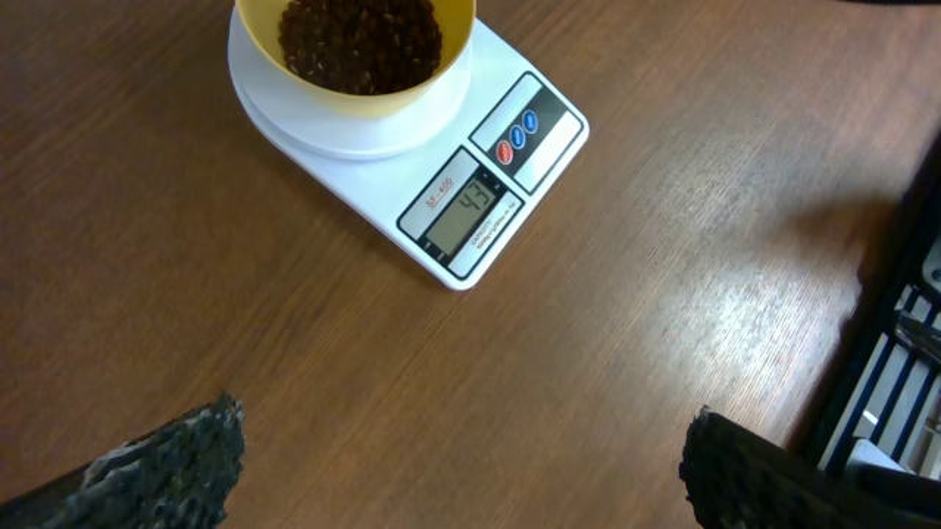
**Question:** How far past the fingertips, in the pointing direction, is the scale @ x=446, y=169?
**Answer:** I'd say 22 cm.

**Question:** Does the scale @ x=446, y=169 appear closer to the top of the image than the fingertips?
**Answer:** Yes.

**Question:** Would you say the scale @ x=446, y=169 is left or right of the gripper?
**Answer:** Left!

